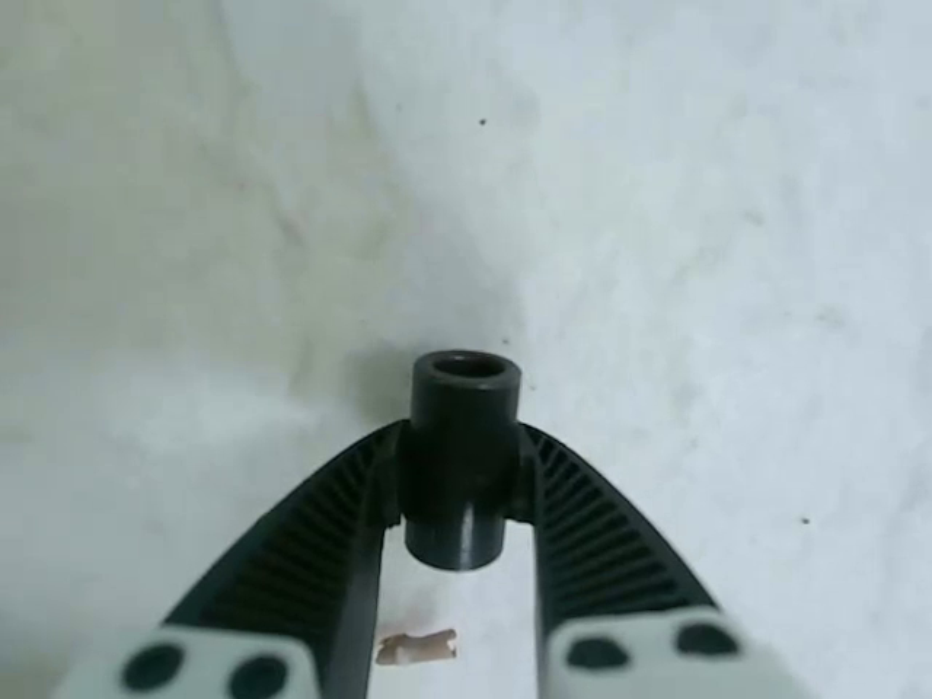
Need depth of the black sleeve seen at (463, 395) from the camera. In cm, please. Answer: 10.7 cm
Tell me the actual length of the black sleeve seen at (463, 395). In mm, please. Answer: 39 mm
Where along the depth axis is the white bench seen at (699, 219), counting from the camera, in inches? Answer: 4.7 in
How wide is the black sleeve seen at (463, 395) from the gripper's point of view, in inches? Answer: 0.8 in
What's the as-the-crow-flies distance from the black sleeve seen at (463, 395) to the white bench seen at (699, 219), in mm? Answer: 54 mm
